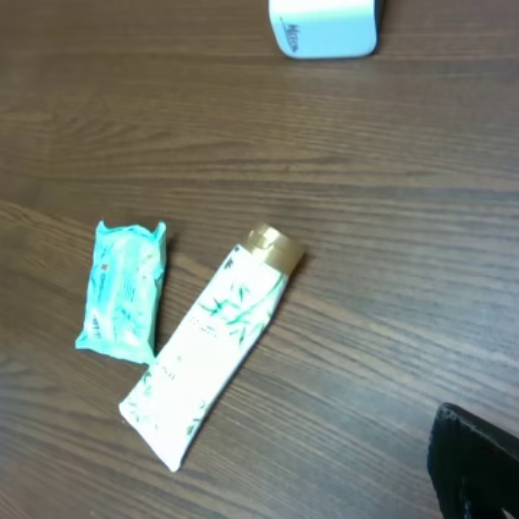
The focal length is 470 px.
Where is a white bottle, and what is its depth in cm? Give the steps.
Pixel: (323, 28)
Edges: (273, 29), (376, 29)
Size in pixels = 376 - 273 = 103 px
Physical size: about 8.8 cm
Depth = focal length * physical size / size in pixels = 470 * 8.8 / 103 = 40.2 cm
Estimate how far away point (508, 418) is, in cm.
29.9
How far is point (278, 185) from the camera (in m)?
0.417
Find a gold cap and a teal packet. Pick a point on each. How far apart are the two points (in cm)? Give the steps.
Gold cap: pixel (271, 247), depth: about 36.1 cm
Teal packet: pixel (130, 253), depth: about 43.2 cm
Offset in the image plane: about 12.0 cm
Depth offset = 43.2 - 36.1 = 7.1 cm
Straight-line distance = sqrt(offset in the image plane^2 + depth offset^2) = sqrt(12.0^2 + 7.1^2) = 13.9 cm
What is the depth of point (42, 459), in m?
0.455
